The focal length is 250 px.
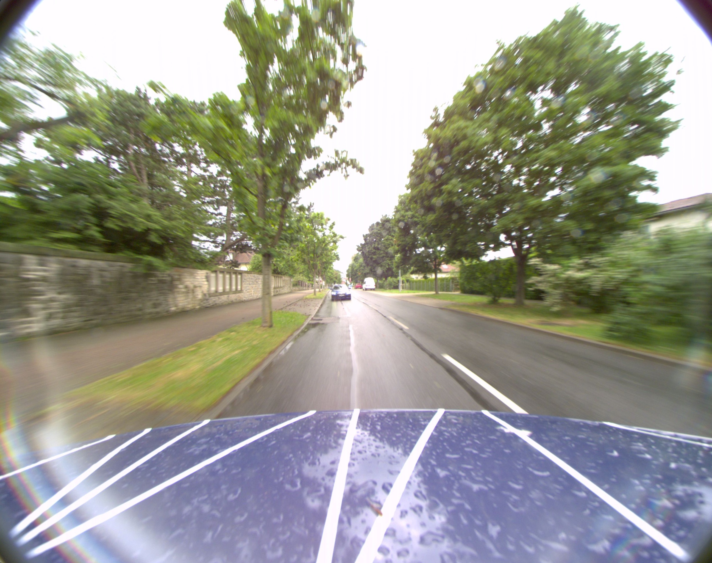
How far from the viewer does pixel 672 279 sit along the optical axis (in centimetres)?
432

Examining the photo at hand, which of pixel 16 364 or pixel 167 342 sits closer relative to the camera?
pixel 16 364

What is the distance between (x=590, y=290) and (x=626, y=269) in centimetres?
192

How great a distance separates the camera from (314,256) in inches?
1169

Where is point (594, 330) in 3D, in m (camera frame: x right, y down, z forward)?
(6.52, 1.28, 6.89)

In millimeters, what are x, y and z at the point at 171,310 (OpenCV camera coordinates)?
(-7528, 1074, 10137)

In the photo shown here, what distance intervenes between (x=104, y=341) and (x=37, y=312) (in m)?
1.38

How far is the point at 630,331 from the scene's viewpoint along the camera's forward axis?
486cm

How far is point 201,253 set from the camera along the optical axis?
1051 centimetres

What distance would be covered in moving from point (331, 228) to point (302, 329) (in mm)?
20640

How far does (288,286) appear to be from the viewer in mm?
35349

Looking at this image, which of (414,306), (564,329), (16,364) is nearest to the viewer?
(16,364)

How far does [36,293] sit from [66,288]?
62 cm

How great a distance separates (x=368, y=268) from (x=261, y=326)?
4891cm

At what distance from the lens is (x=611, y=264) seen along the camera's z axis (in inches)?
283

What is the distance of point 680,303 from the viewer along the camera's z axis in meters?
4.08

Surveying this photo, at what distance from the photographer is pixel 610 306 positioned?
8349 millimetres

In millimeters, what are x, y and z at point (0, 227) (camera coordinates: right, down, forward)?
(-10544, -1669, 7395)

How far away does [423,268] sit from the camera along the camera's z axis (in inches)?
1024

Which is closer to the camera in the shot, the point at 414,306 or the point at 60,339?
the point at 60,339

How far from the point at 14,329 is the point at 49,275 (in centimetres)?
137

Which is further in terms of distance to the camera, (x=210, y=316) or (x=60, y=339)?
(x=210, y=316)

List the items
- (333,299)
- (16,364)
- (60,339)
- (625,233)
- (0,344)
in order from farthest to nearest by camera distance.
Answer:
(333,299) → (625,233) → (60,339) → (0,344) → (16,364)
